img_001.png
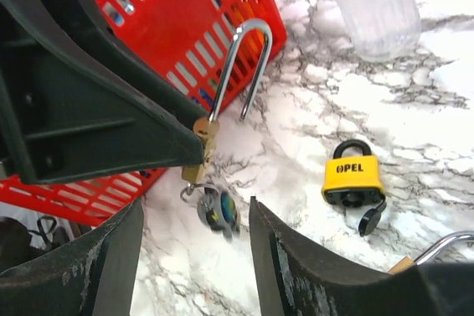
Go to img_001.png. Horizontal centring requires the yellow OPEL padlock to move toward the left.
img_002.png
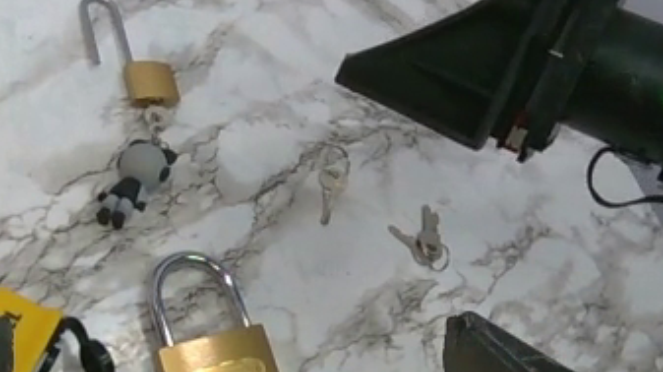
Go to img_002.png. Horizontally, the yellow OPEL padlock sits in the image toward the left.
